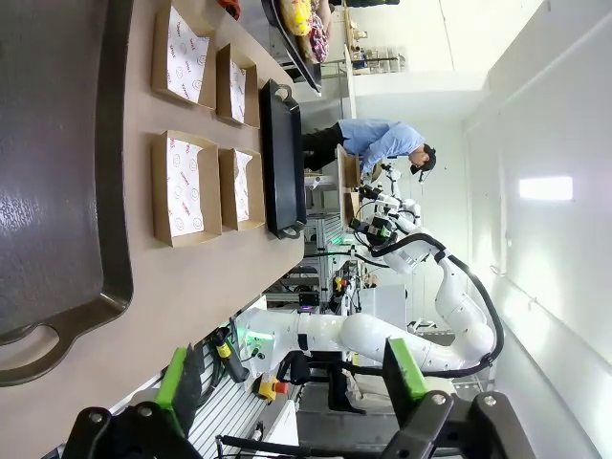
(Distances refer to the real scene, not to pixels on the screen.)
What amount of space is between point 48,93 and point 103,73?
0.077 meters

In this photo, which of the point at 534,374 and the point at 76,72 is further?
the point at 534,374

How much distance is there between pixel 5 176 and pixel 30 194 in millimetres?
31

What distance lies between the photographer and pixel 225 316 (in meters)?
0.594

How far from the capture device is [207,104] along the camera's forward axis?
0.543 m

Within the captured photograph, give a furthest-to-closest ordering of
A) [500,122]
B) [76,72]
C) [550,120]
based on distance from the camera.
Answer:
[500,122], [550,120], [76,72]

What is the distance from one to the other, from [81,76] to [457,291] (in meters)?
0.925

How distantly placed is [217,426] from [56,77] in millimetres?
824

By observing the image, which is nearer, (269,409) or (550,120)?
(269,409)

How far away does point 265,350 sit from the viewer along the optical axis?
0.993m

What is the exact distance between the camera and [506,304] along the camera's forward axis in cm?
363.8

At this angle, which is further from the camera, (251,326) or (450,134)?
(450,134)

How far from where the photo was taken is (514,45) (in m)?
2.732

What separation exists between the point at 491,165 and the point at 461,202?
2.803 ft

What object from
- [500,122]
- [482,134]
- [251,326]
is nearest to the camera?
[251,326]

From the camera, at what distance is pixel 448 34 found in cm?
397.2

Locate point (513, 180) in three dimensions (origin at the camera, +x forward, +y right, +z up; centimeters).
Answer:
(336.9, 241.5, 63.5)

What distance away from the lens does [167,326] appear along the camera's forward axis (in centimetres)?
42.7

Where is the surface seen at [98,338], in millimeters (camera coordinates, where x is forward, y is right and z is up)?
(305, -206, -105)

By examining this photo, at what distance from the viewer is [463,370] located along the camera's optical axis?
0.758 metres

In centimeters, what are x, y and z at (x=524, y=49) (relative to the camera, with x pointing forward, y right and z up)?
(253.6, 220.1, 183.5)

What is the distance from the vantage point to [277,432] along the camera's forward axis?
1084 millimetres

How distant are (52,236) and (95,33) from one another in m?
0.223
